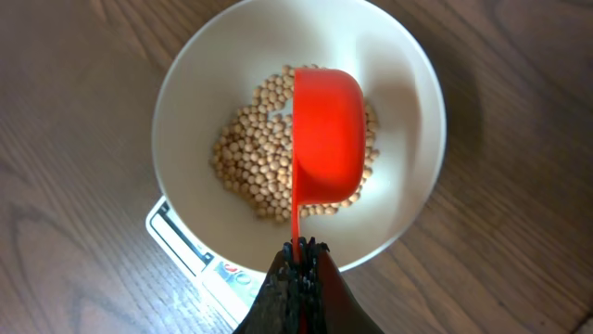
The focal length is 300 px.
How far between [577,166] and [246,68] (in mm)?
266

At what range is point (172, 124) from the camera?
7.43 inches

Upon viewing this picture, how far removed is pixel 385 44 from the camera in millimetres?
176

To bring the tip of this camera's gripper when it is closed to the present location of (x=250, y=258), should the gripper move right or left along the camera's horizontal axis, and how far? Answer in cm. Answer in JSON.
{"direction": "left", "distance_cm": 2.6}

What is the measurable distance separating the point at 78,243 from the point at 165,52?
0.212m

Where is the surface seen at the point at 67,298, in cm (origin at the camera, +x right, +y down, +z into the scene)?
(-22.3, 13.1, 29.3)

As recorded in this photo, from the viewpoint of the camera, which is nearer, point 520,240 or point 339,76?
point 339,76

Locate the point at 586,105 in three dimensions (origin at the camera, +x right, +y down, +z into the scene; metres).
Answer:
(0.234, -0.048, 0.238)

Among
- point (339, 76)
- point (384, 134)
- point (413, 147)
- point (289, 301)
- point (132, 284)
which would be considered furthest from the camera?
point (132, 284)

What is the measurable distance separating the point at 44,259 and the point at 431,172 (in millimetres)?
367

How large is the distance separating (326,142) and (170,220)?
0.206 m

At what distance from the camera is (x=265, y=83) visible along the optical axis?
0.232 meters

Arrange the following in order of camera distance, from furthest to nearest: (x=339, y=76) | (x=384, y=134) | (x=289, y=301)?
(x=384, y=134) > (x=339, y=76) > (x=289, y=301)

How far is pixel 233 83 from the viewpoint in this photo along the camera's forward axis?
0.713 feet

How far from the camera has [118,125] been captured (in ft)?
1.005

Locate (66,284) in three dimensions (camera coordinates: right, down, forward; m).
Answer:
(-0.225, 0.118, 0.295)

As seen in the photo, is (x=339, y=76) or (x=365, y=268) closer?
(x=339, y=76)

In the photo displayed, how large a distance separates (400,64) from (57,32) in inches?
14.72

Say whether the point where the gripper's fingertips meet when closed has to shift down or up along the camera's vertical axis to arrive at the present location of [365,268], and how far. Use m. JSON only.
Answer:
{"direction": "down", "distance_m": 0.051}

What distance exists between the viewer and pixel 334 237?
20.7 cm

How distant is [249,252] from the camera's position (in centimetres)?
18.5

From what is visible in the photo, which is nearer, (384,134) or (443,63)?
(384,134)

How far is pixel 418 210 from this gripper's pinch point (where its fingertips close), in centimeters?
9.1

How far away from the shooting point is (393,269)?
247mm

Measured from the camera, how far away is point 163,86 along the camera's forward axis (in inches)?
7.23

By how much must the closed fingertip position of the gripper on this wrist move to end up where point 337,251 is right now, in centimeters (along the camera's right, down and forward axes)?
(2.7, 1.9, 9.1)

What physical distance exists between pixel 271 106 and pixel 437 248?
176 mm
